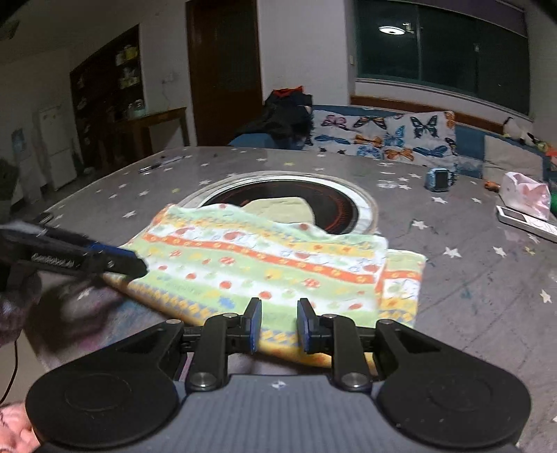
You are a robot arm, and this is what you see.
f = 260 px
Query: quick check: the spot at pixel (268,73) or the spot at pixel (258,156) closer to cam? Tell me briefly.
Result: The spot at pixel (258,156).
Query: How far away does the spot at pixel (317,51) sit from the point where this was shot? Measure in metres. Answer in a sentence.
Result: The depth is 1.752 metres.
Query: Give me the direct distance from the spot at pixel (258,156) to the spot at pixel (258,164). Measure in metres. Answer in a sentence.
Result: I'd say 0.078 metres.
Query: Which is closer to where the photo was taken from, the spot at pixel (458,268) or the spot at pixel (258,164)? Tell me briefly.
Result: The spot at pixel (458,268), I think.
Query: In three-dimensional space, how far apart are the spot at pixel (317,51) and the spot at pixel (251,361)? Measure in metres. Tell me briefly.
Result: Just about 2.346 metres.
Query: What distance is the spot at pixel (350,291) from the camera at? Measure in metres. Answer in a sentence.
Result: It's roughly 0.210 metres from the lens.
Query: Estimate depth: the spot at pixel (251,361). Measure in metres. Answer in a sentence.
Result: It's about 0.172 metres away.
